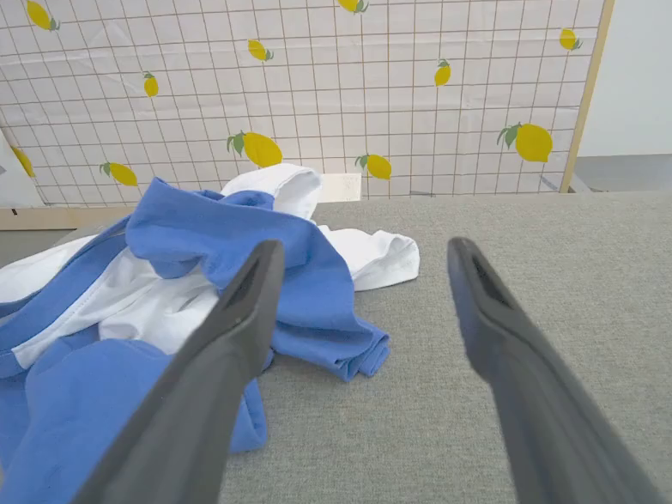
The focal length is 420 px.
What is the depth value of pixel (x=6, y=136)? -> ~92.5 centimetres
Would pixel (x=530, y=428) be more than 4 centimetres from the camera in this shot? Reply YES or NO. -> YES
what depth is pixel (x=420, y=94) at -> ~80.8 centimetres
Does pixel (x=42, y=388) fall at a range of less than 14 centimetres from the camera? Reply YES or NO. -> NO
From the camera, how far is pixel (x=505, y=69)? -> ~76.8 centimetres
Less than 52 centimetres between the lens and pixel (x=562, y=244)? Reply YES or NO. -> YES
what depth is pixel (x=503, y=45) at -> ~74.2 centimetres
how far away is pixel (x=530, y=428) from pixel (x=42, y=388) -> ~23.1 centimetres
